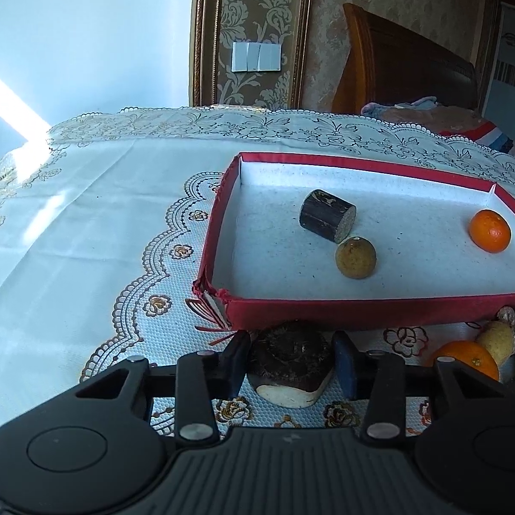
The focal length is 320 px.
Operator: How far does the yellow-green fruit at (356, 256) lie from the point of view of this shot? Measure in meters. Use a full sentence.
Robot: In this image, the depth of the yellow-green fruit at (356, 256) is roughly 0.206 m.
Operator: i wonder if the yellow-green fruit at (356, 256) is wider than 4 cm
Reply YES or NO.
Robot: NO
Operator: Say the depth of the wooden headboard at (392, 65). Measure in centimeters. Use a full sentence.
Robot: The wooden headboard at (392, 65) is at a depth of 112.9 cm.
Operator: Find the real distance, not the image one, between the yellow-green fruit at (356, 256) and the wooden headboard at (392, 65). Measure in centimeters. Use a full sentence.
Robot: The distance separating the yellow-green fruit at (356, 256) and the wooden headboard at (392, 65) is roughly 130.5 cm.
